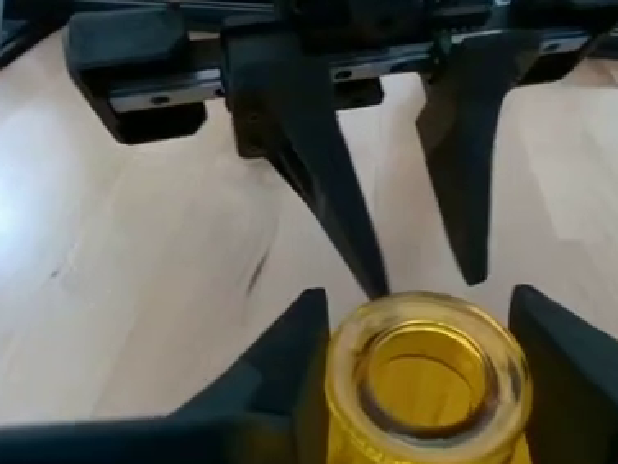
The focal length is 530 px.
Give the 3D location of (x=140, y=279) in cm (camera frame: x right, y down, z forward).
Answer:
(-7.3, 2.1, 24.0)

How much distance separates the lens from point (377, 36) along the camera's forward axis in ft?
0.55

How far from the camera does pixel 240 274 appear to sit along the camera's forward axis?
0.24m

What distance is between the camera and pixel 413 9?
162 millimetres

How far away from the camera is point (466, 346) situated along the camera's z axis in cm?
9.0

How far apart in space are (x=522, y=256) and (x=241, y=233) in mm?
136

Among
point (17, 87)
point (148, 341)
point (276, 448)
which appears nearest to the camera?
point (276, 448)

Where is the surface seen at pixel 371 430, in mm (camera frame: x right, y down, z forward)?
(10, 31, 82)

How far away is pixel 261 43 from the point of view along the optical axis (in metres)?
0.16

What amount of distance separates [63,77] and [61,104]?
4.4 cm

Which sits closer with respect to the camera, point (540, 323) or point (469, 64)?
point (540, 323)

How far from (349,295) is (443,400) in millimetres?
137

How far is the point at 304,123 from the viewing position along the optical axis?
0.497ft

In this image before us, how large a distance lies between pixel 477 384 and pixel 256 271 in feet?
0.54

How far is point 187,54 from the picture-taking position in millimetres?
165

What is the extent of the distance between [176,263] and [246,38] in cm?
12.1

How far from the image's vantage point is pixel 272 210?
277mm

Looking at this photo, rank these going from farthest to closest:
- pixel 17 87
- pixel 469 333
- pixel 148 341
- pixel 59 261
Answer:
1. pixel 17 87
2. pixel 59 261
3. pixel 148 341
4. pixel 469 333

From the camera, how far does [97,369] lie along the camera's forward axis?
20.4 centimetres

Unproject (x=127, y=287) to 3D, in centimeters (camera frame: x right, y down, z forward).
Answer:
(-7.8, 2.4, 23.7)

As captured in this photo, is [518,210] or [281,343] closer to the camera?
[281,343]

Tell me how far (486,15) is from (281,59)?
2.87 inches
